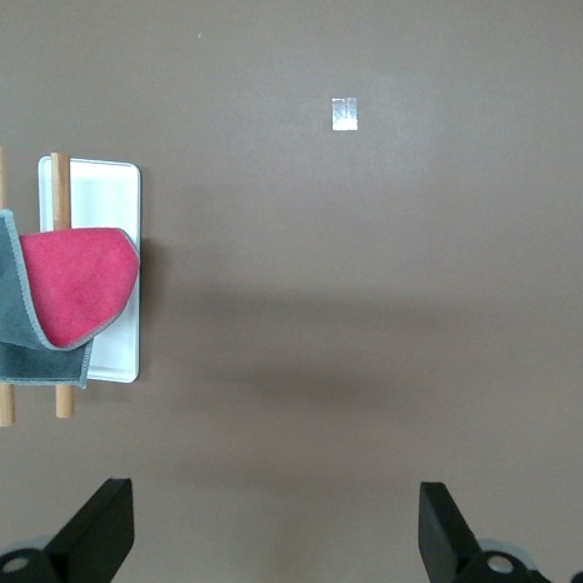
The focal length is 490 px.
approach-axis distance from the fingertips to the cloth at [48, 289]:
250mm
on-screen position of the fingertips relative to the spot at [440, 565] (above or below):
Above
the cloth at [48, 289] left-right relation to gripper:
Left
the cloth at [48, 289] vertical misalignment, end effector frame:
Up: 53mm
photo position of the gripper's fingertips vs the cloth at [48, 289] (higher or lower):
Lower
